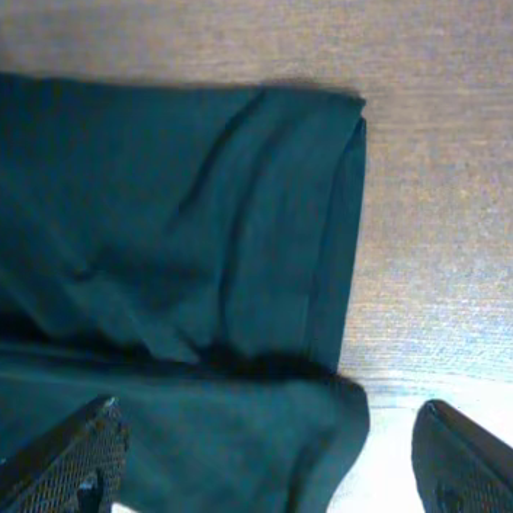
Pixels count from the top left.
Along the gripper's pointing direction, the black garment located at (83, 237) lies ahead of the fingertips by 22.7 cm.
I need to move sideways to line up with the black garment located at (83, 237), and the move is 12.9 cm left.
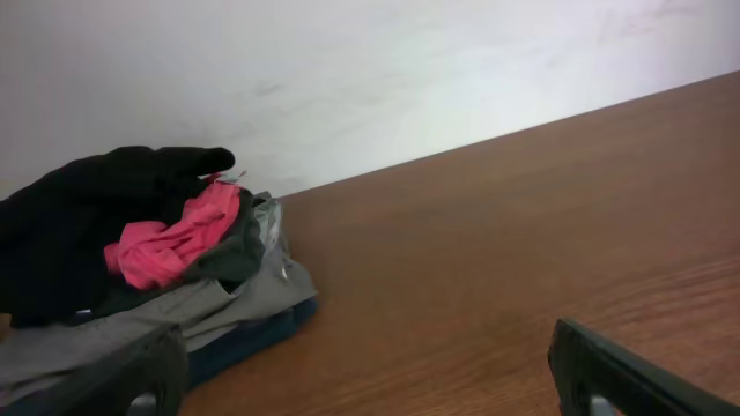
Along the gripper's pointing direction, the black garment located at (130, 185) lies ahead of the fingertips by 24.7 cm.
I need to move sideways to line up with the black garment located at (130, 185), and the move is 22.3 cm left.
